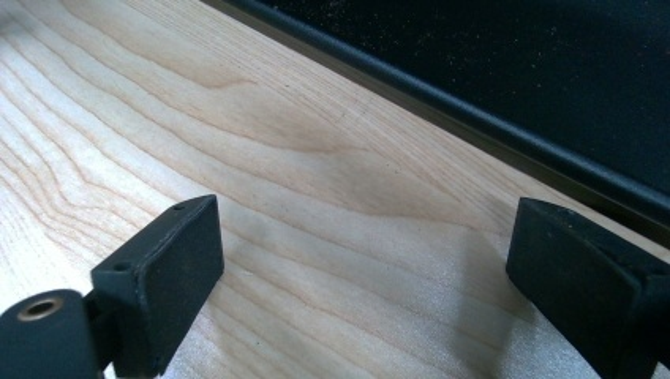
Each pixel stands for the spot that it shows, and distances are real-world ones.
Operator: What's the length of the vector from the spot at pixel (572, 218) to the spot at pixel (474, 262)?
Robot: 4 cm
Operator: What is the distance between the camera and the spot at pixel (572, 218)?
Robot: 8 cm
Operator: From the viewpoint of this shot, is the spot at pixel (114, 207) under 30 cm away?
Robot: yep
